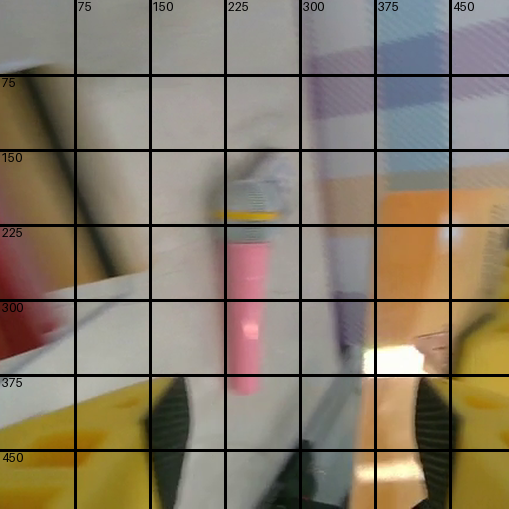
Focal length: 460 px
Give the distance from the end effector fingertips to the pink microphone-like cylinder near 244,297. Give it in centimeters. 29.6
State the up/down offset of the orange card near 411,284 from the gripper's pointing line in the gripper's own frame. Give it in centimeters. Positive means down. -1.4
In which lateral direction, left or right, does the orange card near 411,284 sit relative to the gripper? right
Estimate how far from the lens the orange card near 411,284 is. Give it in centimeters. 10.6
